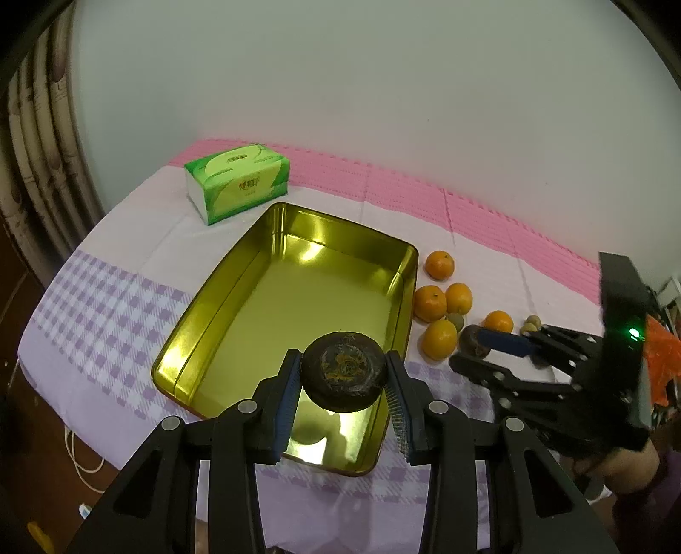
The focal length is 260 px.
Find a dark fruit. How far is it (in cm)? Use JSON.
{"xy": [344, 371], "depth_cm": 10.3}
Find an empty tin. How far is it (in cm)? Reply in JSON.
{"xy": [255, 272], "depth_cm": 27.8}
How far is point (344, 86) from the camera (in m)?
0.375
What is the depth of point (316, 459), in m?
0.178
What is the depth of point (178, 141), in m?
0.496
